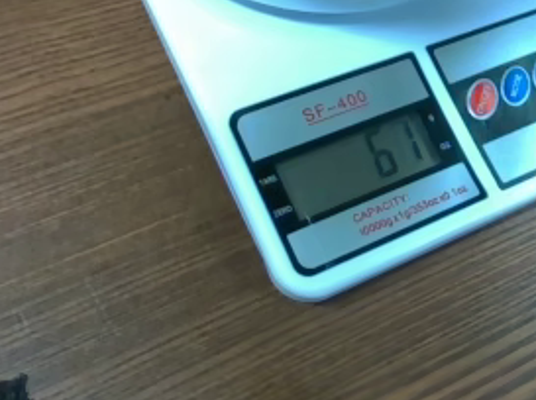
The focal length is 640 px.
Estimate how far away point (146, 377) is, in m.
0.19
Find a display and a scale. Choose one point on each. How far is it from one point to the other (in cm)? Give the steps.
Display: at (381, 153), depth: about 20.5 cm
Scale: at (413, 91), depth: about 21.4 cm
Difference across the image: about 2.4 cm
Depth difference = 21.4 - 20.5 = 0.9 cm
Straight-line distance = sqrt(difference across the image^2 + depth difference^2) = sqrt(2.4^2 + 0.9^2) = 2.6 cm
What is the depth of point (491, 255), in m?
0.22
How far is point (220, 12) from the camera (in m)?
0.21
